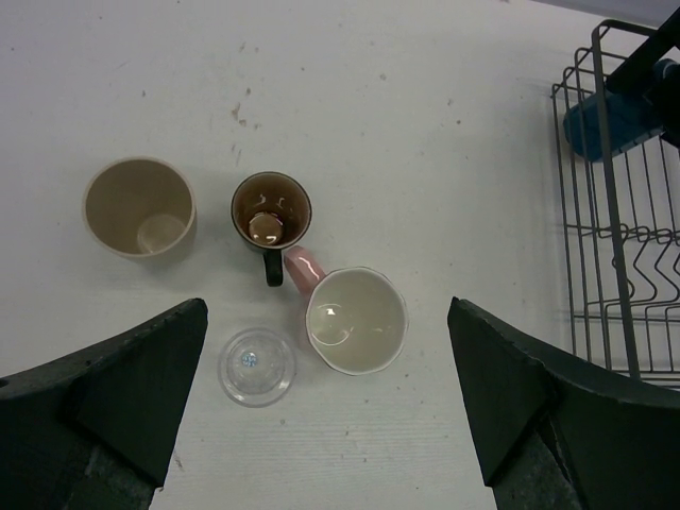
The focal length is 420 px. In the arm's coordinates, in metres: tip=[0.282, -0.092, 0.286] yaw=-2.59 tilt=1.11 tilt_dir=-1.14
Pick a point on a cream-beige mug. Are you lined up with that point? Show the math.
Cream-beige mug: pixel (138, 202)
Where the gripper would land if it went straight down: (269, 351)
Offset right in the picture ≈ -0.124 m
Offset up in the picture ≈ 0.125 m
Picture right, in the arm's axes = (cos(yaw), sin(yaw)) = (cos(-2.59), sin(-2.59)) = (-0.852, -0.524)
Picture up, in the arm's axes = (-sin(yaw), cos(yaw)) = (0.524, -0.852)
Move = offset right × picture right + offset up × picture up = -0.124 × (-0.852, -0.524) + 0.125 × (0.524, -0.852) = (0.171, -0.042) m
Target = tip + move = (0.282, -0.092) + (0.171, -0.042) = (0.453, -0.134) m
Distance to move = √(0.171² + (-0.042)²) = 0.176 m
Lined up (within 0.02 m)? 0.176 ≥ 0.02, so no
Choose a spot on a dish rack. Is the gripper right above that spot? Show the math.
Dish rack: pixel (617, 260)
Where the gripper would land if it went straight down: (269, 351)
Offset right in the picture ≈ 0.329 m
Offset up in the picture ≈ 0.086 m
Picture right, in the arm's axes = (cos(yaw), sin(yaw)) = (cos(-2.59), sin(-2.59)) = (-0.852, -0.524)
Picture up, in the arm's axes = (-sin(yaw), cos(yaw)) = (0.524, -0.852)
Move = offset right × picture right + offset up × picture up = 0.329 × (-0.852, -0.524) + 0.086 × (0.524, -0.852) = (-0.235, -0.246) m
Target = tip + move = (0.282, -0.092) + (-0.235, -0.246) = (0.047, -0.338) m
Distance to move = √((-0.235)² + (-0.246)²) = 0.340 m
Lined up (within 0.02 m)? 0.340 ≥ 0.02, so no
